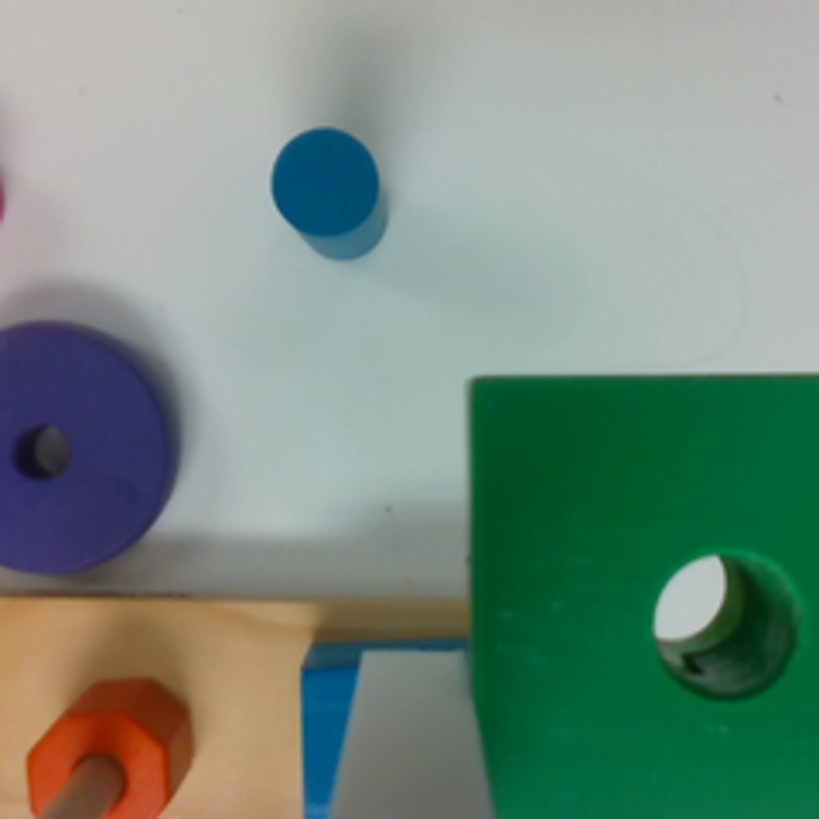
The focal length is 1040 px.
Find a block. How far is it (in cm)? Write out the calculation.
Location: (46, 448)
Opposite edges: (47, 322), (47, 571)
Size in the image = 571 - 322 = 249 px
Physical size ~ 7.7 cm
Depth = focal length * physical size / size in the image = 1040 * 7.7 / 249 = 32.2 cm
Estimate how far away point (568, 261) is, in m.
0.34
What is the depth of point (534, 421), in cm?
10.6
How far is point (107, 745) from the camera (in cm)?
29.6
